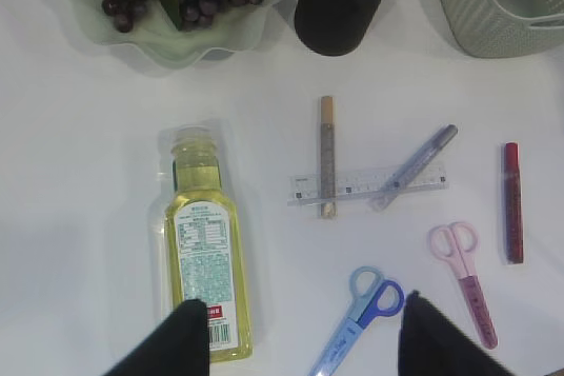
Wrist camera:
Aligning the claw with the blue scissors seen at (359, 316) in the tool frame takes 5.3 centimetres to the right and 19.9 centimetres down.
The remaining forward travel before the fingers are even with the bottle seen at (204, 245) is 26.9 centimetres.
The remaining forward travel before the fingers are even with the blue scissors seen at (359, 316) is 30.2 centimetres.
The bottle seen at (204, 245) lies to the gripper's left.
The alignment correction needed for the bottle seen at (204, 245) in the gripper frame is 7.7 centimetres to the left and 11.1 centimetres down.
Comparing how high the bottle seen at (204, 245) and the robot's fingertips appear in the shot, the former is higher.
